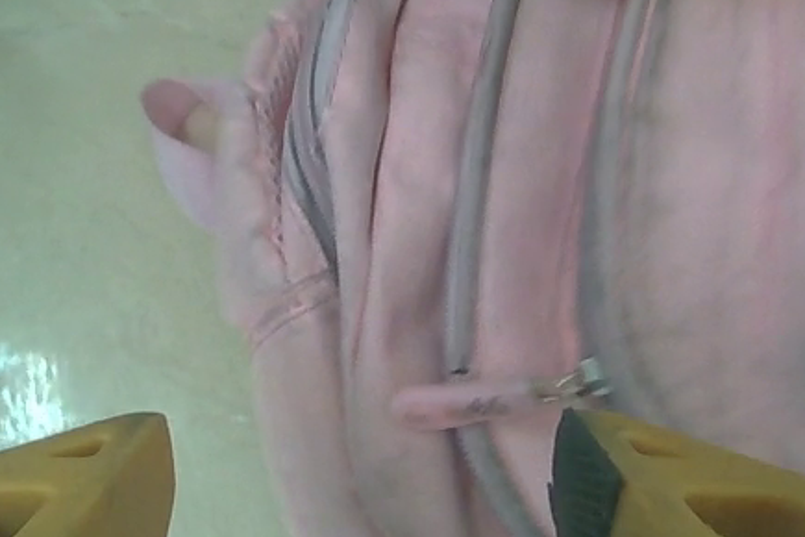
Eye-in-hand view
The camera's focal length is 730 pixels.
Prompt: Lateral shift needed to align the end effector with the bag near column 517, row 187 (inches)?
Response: 1.2 in right

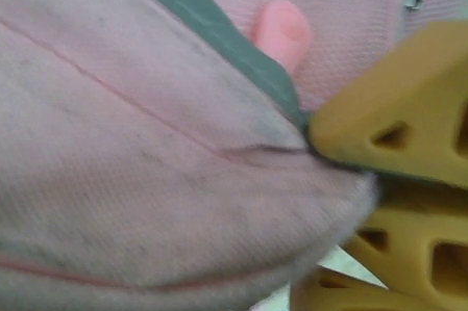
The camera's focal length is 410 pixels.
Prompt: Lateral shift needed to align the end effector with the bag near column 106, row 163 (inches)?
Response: 0.7 in left

